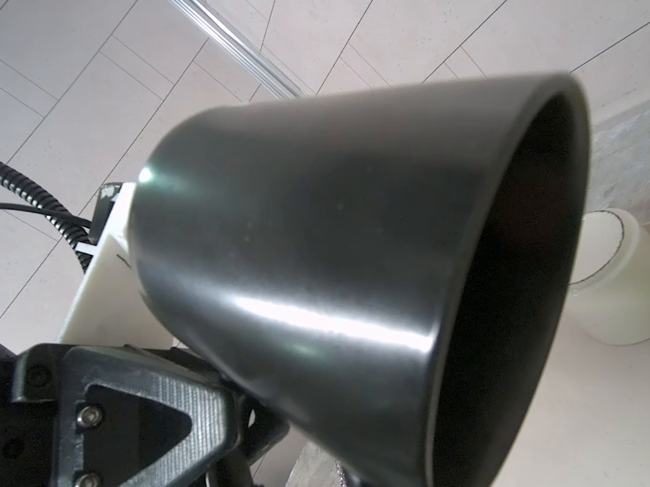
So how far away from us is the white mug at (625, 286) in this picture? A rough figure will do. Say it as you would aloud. twenty-five centimetres
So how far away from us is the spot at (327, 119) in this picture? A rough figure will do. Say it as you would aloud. seven centimetres
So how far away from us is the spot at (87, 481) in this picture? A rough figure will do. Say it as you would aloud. twelve centimetres
